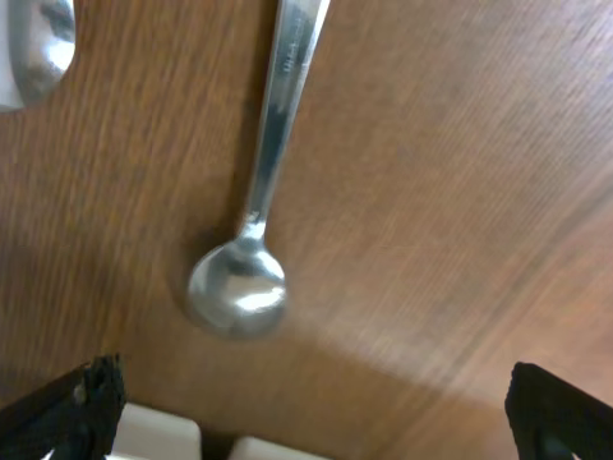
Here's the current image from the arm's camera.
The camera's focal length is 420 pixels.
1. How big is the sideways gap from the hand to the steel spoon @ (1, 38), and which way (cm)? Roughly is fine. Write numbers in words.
Left by ten centimetres.
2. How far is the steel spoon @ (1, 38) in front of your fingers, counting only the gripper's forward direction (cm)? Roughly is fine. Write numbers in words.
Eight centimetres.
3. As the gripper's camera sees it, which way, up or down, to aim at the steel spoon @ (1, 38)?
Up.
